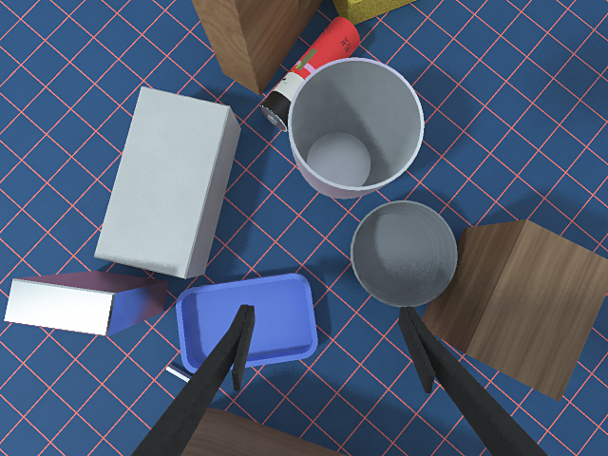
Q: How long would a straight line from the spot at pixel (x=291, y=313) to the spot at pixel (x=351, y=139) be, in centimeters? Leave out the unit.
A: 11
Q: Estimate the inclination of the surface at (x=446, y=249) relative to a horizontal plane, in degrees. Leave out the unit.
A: 81
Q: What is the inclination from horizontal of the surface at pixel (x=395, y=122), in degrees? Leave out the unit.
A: 85
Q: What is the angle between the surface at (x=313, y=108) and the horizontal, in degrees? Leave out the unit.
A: 84
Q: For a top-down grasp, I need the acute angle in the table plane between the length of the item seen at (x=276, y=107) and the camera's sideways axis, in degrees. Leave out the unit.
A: 51
